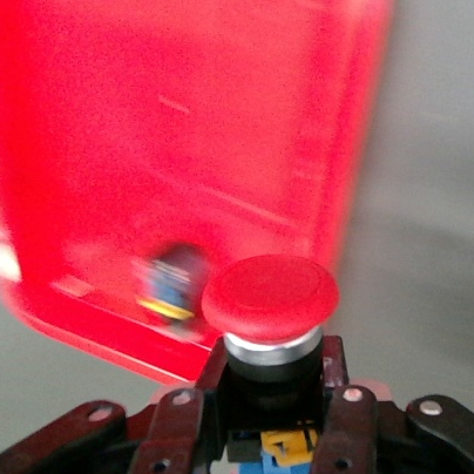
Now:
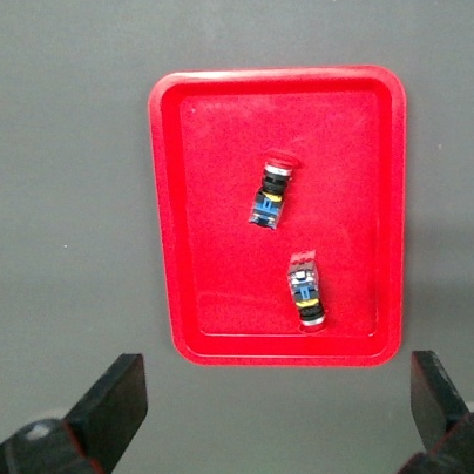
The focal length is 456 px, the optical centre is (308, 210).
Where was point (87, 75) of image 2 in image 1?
out of view
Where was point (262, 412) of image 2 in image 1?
[122, 402]
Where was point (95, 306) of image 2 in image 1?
out of view
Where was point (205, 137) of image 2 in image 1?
[56, 7]
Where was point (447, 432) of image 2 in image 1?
on the gripper
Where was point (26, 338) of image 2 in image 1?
out of view
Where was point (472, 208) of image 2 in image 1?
[467, 243]
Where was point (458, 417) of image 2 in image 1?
on the gripper
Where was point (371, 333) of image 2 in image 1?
hidden
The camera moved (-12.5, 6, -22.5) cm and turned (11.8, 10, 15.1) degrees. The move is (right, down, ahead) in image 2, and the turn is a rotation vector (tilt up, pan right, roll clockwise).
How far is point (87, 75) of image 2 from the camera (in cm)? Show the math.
Same point in image 1: out of view, so can't triangulate
Depth by eye ≈ 49.7 cm
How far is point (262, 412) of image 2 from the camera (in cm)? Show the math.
Same point in image 1: (122, 402)
Lens distortion: small
With the camera's turn undone = (122, 402) rotated by (-11.8, -10, -15.1) degrees = (74, 616)
Parallax in y = 616 - 412 = 204 px
Pixels from centre = 616 - 210 = 406 px
Depth = (focal length * move down - pixels from centre * move ahead) / parallax = (456 * 6 - 406 * (-22.5)) / 204 = (2736 - (-9135)) / 204 = 11871 / 204 = 58.2 cm
